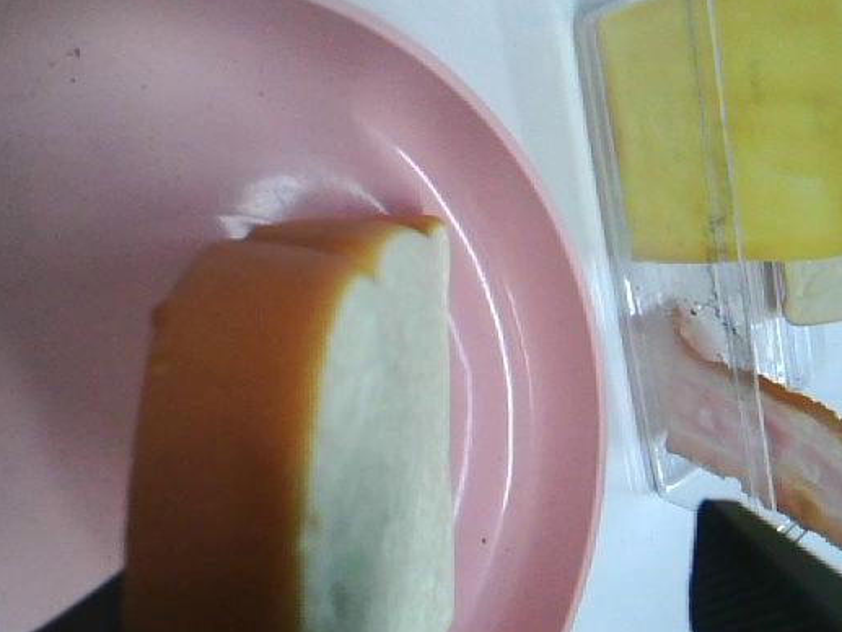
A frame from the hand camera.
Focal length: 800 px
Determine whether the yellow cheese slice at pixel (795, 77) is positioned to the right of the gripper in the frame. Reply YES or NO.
YES

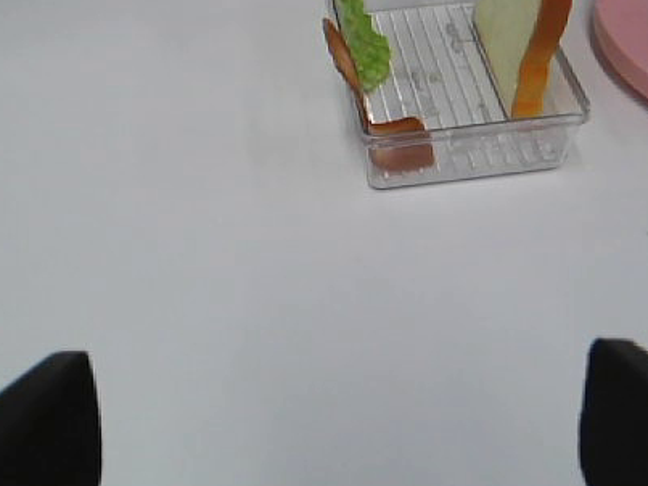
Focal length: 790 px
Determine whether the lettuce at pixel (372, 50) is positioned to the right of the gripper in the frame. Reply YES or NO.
YES

